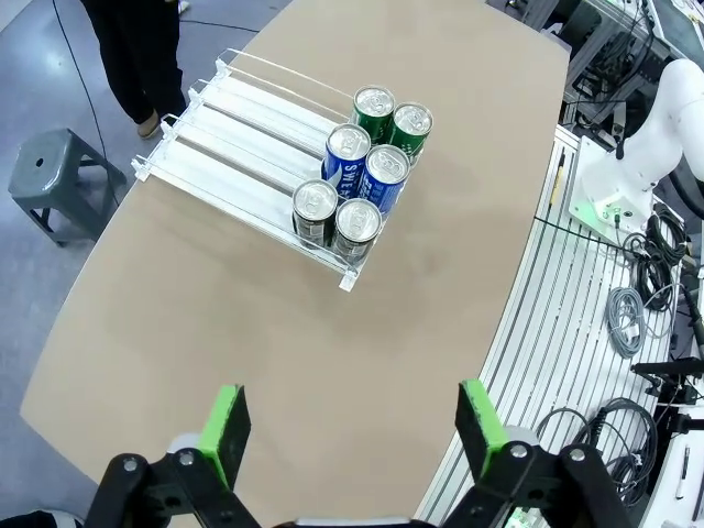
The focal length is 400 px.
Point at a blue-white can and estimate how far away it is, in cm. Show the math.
Position in the image: (348, 143)
Edges: (326, 154), (363, 165)
Span in pixels = sqrt((363 - 326)**2 + (165 - 154)**2) = 39 px
Actual span ~ 4.5 cm
Depth = focal length * actual span / span in pixels = 400 * 4.5 / 39 = 46.2 cm
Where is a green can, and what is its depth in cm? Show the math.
Position in the image: (375, 103)
Edges: (353, 110), (391, 118)
Span in pixels = sqrt((391 - 353)**2 + (118 - 110)**2) = 39 px
Actual span ~ 4.7 cm
Depth = focal length * actual span / span in pixels = 400 * 4.7 / 39 = 48.2 cm
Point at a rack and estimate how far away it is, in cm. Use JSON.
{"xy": [243, 145], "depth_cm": 58.0}
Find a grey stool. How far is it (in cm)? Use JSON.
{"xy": [50, 160], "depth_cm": 101.5}
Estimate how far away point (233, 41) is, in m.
1.748
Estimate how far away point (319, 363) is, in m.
0.516
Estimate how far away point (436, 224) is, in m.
0.588
